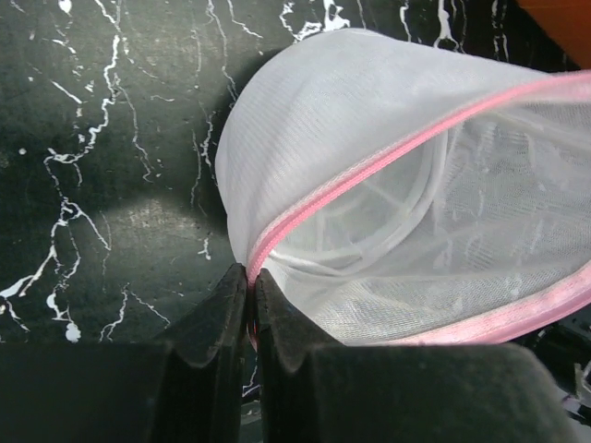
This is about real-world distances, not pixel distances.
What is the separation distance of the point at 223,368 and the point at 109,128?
0.654ft

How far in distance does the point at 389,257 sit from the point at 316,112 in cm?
11.4

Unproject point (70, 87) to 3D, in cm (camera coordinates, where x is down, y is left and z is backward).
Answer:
(-7.4, 12.4, -20.9)

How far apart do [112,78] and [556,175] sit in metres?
0.24

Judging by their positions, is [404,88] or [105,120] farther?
[105,120]

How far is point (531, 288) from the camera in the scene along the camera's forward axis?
219 millimetres

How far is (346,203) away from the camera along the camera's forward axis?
0.830 feet

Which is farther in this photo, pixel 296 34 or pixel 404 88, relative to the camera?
pixel 296 34

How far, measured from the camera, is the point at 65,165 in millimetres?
217

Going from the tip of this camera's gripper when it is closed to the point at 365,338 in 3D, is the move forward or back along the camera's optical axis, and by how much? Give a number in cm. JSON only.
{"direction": "forward", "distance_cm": 6.3}

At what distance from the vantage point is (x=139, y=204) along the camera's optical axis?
0.795 feet

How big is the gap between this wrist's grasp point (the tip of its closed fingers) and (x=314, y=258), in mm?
104

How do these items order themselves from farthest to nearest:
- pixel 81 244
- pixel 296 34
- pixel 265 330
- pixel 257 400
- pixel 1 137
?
1. pixel 257 400
2. pixel 296 34
3. pixel 81 244
4. pixel 1 137
5. pixel 265 330

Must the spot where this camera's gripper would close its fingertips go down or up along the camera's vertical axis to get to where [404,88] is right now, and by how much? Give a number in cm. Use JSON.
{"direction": "up", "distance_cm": 6.9}

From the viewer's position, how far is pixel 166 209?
0.824ft

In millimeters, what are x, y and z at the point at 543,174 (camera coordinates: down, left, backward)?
(-23, -124, -213)

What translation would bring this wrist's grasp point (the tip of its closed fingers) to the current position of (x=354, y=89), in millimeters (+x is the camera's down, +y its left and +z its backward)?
(-72, -40, -13)

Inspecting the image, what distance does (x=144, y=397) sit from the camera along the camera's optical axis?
0.03 meters

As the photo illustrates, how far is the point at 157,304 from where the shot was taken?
264 millimetres

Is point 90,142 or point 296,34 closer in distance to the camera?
point 90,142

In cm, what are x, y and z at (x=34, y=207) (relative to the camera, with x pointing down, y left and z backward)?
(-0.8, 15.0, -21.5)

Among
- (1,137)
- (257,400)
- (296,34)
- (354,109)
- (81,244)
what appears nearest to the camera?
(354,109)

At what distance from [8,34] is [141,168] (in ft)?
0.31

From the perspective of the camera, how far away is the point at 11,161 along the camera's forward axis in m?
0.20

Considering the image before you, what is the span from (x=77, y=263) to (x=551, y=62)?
42.3cm

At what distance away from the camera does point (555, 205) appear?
0.703ft

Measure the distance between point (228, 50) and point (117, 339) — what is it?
0.662 ft
